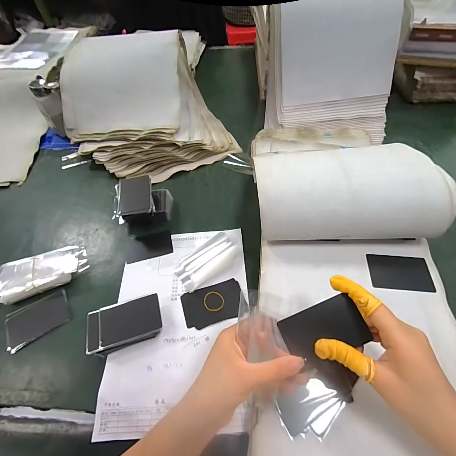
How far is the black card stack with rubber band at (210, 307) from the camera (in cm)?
39.2
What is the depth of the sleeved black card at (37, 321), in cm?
39.4
